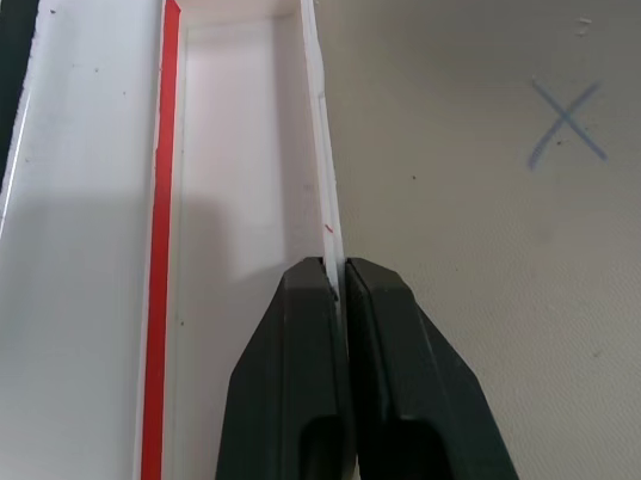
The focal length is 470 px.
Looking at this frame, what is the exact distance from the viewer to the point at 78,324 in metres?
0.099

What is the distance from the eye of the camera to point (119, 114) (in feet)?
0.394

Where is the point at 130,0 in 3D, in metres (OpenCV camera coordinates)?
(-0.055, -0.070, 0.134)

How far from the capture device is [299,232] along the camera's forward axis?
0.365 ft

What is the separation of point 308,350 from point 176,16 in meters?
0.109

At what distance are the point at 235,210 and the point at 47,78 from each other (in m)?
0.067

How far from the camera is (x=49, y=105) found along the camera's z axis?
0.121 m

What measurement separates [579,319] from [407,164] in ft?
0.165

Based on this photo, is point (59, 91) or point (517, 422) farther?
point (59, 91)

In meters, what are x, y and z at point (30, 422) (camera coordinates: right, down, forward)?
(-0.059, 0.037, 0.091)

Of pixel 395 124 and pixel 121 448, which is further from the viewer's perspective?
pixel 395 124

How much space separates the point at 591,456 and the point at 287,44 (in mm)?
122

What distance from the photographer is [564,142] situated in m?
0.117

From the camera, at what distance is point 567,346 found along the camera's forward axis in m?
0.097

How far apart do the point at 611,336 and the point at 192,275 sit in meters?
0.090

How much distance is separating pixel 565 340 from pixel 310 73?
0.085m

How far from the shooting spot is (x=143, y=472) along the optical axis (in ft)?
0.286

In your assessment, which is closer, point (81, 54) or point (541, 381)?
point (541, 381)

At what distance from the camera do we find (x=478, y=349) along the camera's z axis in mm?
97

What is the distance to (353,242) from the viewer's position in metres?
0.103

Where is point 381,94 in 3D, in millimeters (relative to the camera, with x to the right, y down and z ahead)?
(15, -36, 118)
